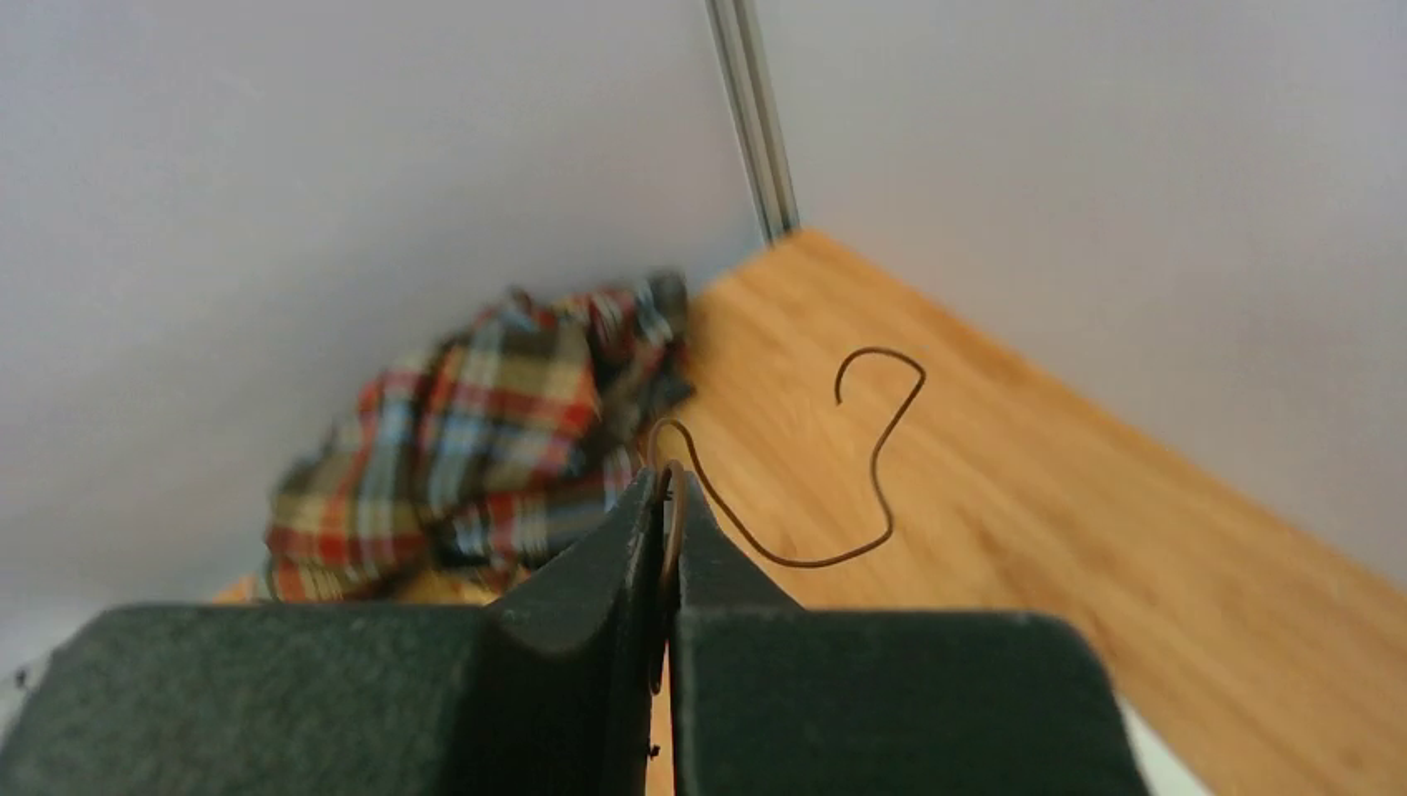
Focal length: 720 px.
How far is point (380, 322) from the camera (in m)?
0.605
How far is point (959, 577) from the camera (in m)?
0.447
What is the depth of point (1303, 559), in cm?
40.0
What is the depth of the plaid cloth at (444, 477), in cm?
52.9
